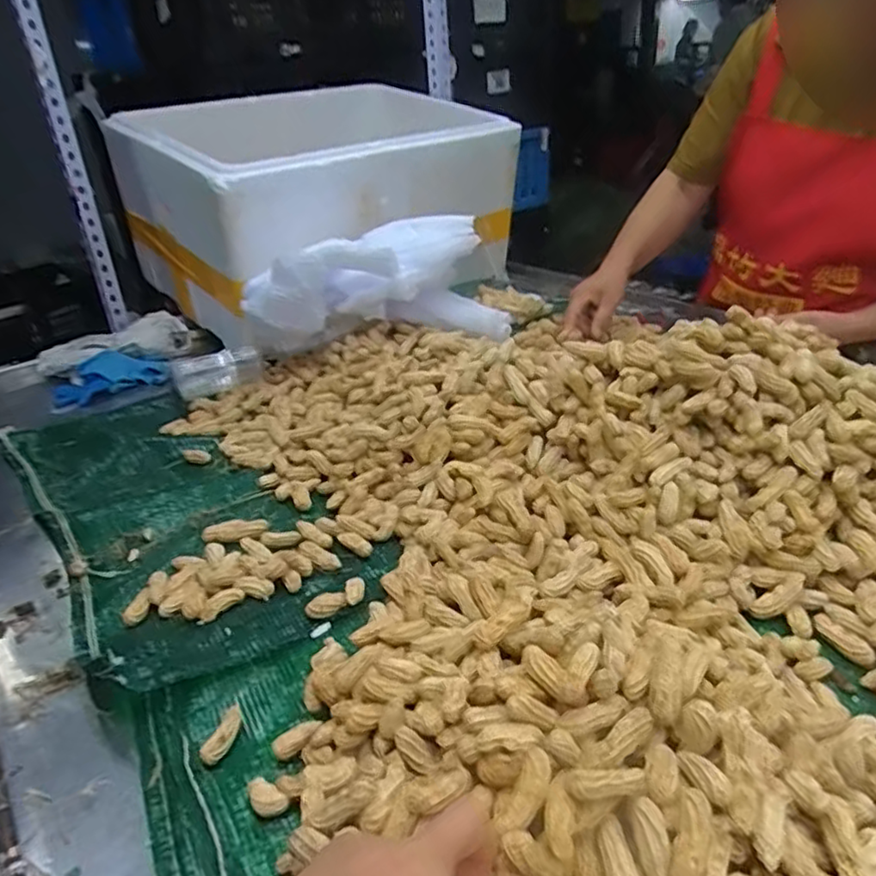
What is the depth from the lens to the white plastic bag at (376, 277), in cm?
90.2
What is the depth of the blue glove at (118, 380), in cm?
99.5
